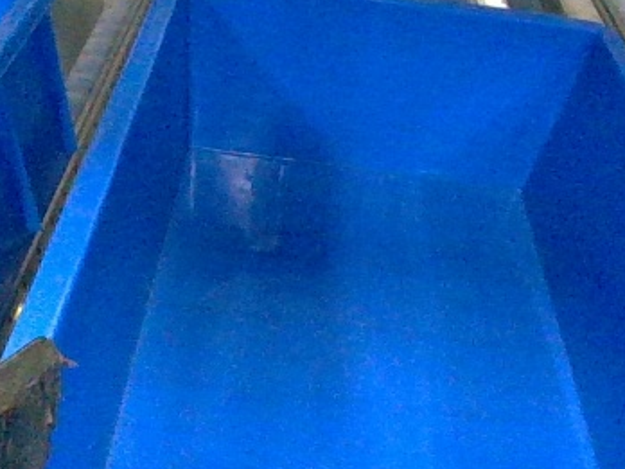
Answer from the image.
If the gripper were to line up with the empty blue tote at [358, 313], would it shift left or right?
Right.

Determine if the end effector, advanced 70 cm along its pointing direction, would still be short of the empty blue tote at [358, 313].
No.

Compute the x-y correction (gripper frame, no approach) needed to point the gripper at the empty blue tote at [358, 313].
Right: 4.8 cm; down: 26.6 cm.

